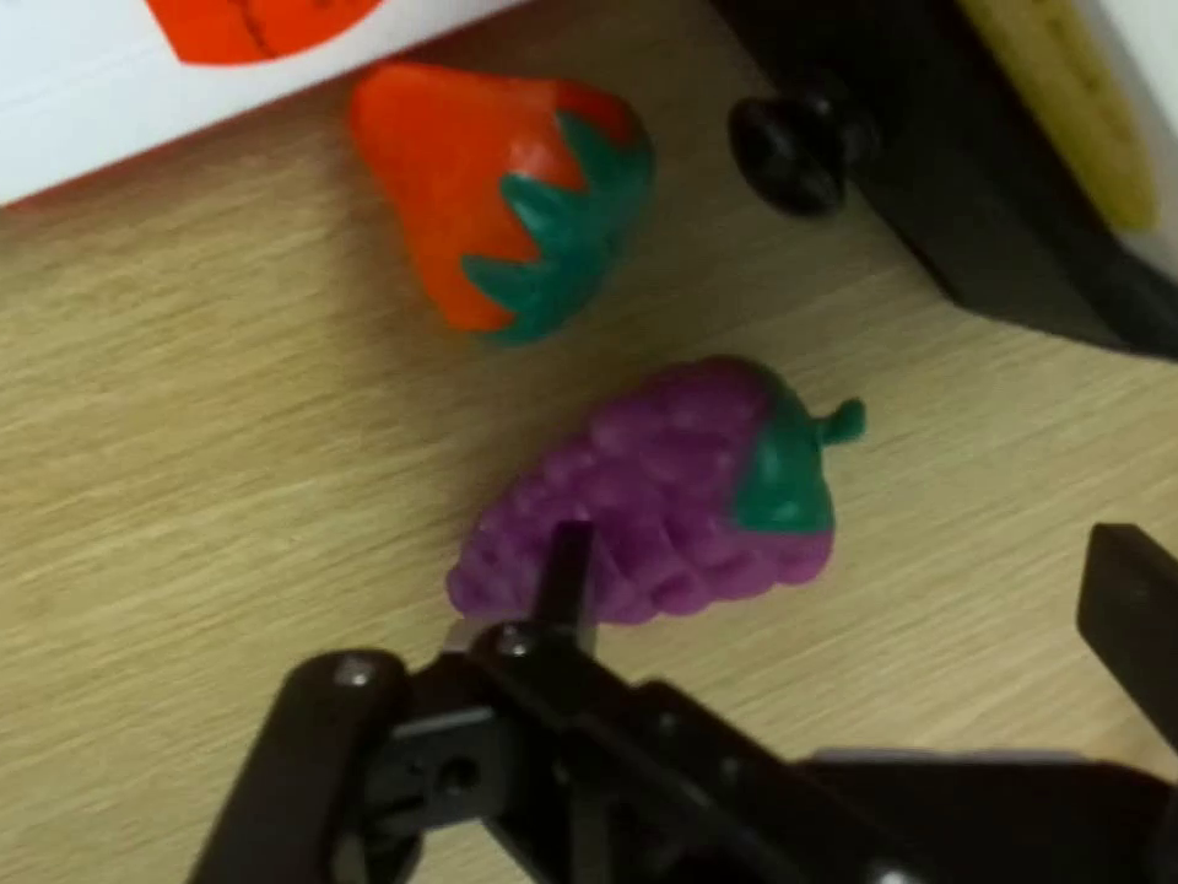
Across, is the strawberry bigger than 9 centimetres? Reply YES or NO. NO
Which is more close to camera, the purple grape toy or the strawberry? The strawberry
Estimate depth: the box. 14.2 centimetres
